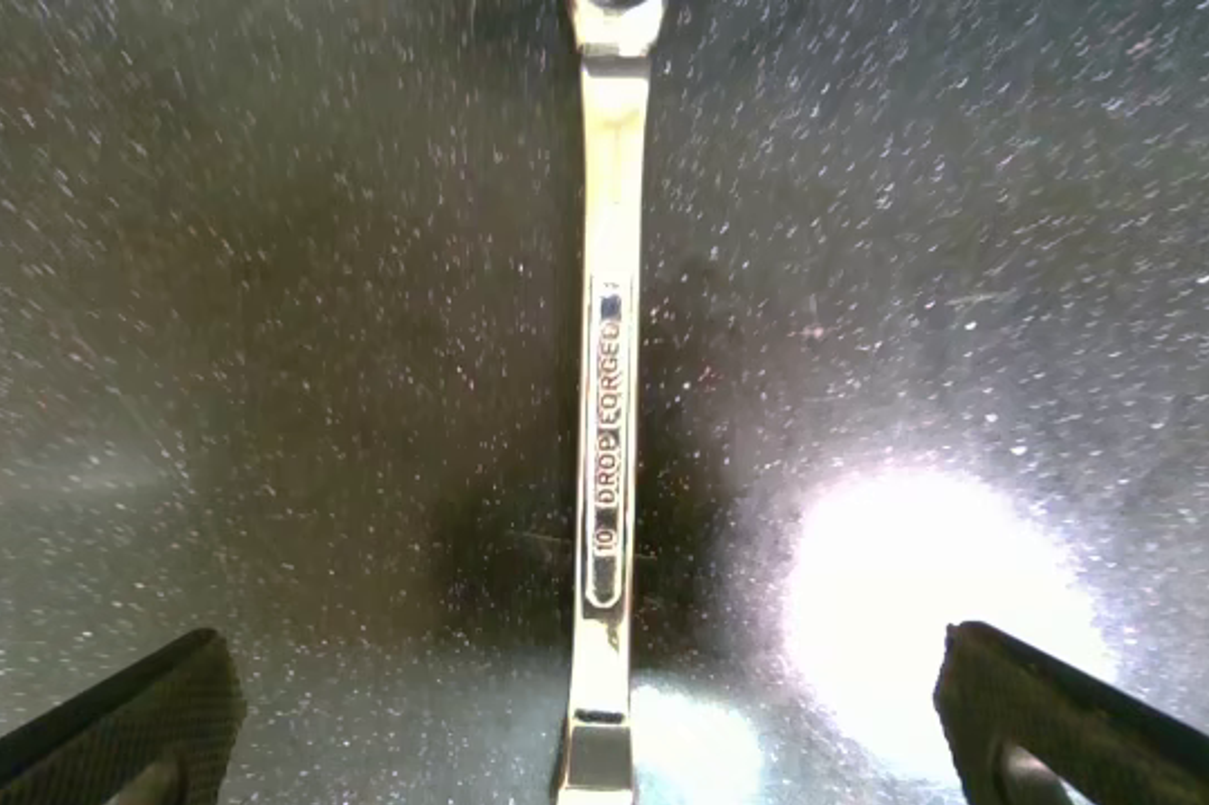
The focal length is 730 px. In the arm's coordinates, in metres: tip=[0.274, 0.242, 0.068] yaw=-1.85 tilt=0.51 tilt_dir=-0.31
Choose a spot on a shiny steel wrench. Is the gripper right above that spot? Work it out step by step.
Shiny steel wrench: at (602, 707)
Where the gripper would land: (584, 591)
Offset right in the picture ≈ 0.004 m
Offset up in the picture ≈ -0.025 m
Picture right, in the arm's axes = (cos(yaw), sin(yaw)) = (cos(-1.85), sin(-1.85)) = (-0.276, -0.961)
Picture up, in the arm's axes = (-sin(yaw), cos(yaw)) = (0.961, -0.276)
Move = offset right × picture right + offset up × picture up = 0.004 × (-0.276, -0.961) + (-0.025) × (0.961, -0.276) = (-0.025, 0.003) m
Target = tip + move = (0.274, 0.242) + (-0.025, 0.003) = (0.249, 0.245) m
Length of the move = √((-0.025)² + 0.003²) = 0.025 m
Lined up (within 0.02 m)? 0.025 ≥ 0.02, so no
